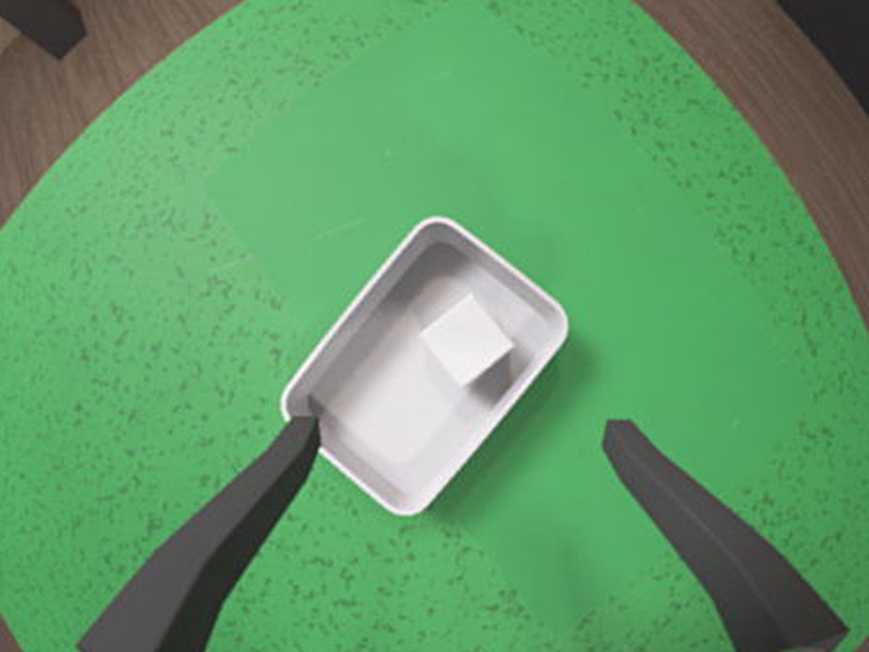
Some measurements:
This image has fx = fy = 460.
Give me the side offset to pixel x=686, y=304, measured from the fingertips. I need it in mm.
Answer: Approximately 136 mm to the right.
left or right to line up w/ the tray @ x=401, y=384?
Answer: left
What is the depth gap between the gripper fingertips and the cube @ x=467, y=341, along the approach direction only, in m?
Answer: Approx. 0.080 m.
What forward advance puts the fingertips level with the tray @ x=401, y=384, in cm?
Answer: 10.2 cm ahead.
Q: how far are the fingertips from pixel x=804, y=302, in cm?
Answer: Around 26.2 cm, I'd say.
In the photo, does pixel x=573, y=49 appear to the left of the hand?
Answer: No.
